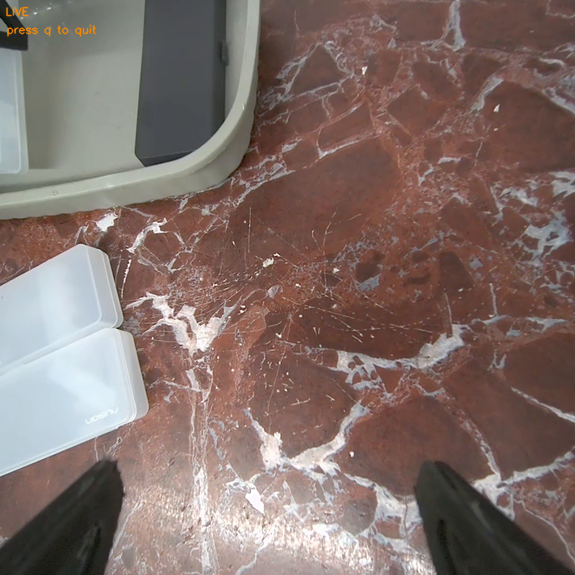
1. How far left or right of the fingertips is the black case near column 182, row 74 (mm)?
left: 74 mm
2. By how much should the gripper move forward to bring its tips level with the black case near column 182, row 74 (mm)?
~246 mm
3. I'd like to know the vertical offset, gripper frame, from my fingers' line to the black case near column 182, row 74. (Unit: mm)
up: 116 mm
